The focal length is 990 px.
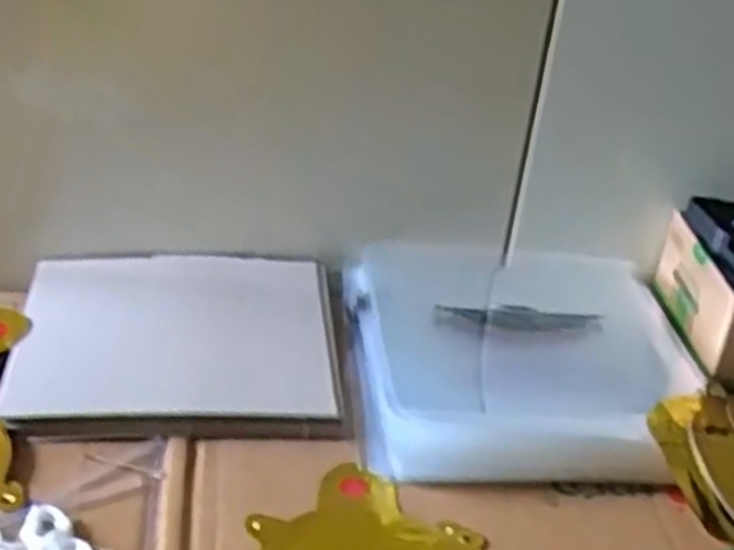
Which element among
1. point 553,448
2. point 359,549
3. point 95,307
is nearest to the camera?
point 359,549

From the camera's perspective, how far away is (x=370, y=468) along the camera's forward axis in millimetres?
569

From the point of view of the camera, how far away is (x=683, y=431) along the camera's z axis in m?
0.57

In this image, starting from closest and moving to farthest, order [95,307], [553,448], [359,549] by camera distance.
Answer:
[359,549]
[553,448]
[95,307]

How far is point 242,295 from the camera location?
26.56 inches

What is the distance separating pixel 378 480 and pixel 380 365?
3.26 inches

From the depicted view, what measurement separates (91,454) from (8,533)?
7.3 cm

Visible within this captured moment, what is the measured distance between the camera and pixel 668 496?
572mm

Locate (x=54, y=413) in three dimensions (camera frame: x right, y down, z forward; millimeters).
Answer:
(-183, 81, 575)

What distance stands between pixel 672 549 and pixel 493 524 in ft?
0.32

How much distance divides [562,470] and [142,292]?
29.7 cm

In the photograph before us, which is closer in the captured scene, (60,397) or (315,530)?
(315,530)

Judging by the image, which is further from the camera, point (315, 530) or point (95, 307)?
point (95, 307)

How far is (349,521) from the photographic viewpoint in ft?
1.73

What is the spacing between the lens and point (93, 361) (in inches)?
23.94

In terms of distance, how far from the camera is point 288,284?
685 millimetres

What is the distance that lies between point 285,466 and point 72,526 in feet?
0.40

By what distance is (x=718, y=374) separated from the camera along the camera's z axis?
0.65 metres

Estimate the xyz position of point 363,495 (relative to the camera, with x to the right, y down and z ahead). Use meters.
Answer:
(-0.002, 0.122, 0.549)

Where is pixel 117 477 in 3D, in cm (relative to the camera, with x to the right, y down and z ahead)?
(-13.9, 11.2, 54.4)

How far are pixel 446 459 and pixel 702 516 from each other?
5.61 inches

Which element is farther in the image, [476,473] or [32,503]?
[476,473]

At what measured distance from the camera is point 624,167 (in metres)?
0.89
